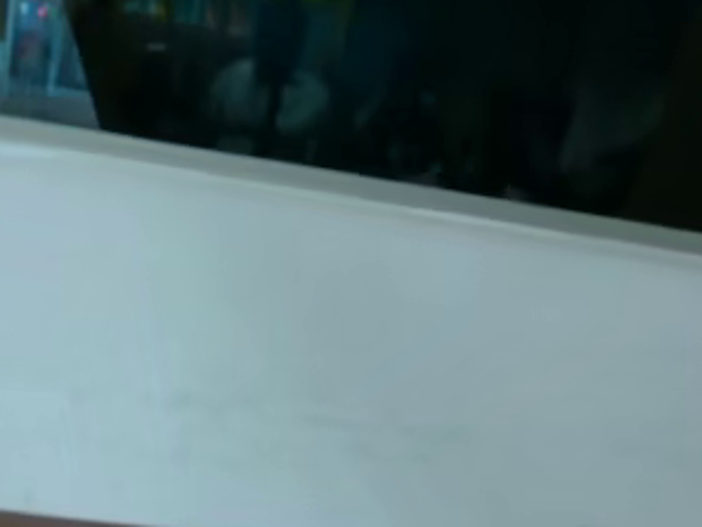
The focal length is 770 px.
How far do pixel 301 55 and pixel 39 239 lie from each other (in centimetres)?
30.3

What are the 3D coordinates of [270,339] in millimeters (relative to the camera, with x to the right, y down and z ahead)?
(-79, 73, 736)

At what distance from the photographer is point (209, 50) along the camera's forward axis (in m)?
0.72

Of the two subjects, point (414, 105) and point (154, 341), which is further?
point (414, 105)

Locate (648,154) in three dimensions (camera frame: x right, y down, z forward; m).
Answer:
(0.303, -0.112, 0.873)

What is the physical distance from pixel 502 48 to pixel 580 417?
0.38 meters

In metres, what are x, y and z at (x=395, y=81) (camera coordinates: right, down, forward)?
(0.039, -0.177, 0.777)

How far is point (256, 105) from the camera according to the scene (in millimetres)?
743

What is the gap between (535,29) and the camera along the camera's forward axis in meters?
0.80

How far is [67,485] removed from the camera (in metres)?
0.72

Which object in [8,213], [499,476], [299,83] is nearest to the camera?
[8,213]

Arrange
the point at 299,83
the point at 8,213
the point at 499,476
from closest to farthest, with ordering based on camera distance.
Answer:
the point at 8,213, the point at 299,83, the point at 499,476

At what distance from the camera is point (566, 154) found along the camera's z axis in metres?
0.85

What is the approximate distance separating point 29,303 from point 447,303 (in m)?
0.40

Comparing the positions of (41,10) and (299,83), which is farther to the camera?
(299,83)

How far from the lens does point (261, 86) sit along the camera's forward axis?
0.74 meters

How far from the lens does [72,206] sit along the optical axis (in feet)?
2.15

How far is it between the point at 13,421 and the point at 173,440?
6.19 inches

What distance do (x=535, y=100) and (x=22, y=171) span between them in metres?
0.51

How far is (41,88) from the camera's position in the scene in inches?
26.88

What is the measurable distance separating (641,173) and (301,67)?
38.4 centimetres

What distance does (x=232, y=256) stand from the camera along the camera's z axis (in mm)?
706

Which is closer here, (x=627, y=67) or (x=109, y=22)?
(x=109, y=22)
